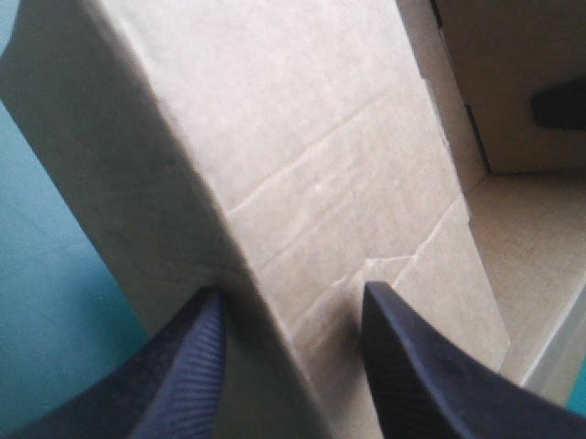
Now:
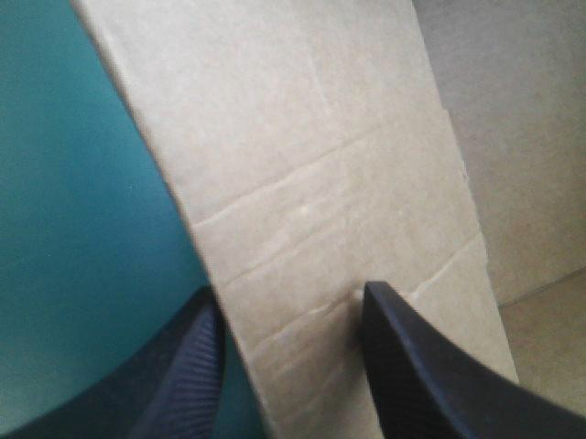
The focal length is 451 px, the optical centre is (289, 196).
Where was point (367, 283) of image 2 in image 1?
on the gripper
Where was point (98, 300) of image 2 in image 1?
out of view
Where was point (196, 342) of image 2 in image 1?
on the gripper
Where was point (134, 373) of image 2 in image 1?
on the gripper
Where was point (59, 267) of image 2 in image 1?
out of view
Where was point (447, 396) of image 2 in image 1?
on the gripper
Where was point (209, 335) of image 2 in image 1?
on the gripper
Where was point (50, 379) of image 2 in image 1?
out of view
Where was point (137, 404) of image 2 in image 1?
on the gripper
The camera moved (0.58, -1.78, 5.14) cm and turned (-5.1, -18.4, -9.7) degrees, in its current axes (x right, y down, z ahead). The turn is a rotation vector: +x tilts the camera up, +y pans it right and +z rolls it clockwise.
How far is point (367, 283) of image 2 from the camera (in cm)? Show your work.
In image 1: it moves with the camera, so can't triangulate
Estimated depth ≈ 11.3 cm
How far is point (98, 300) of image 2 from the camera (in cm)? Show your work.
In image 1: out of view, so can't triangulate
Estimated depth ≈ 29.1 cm
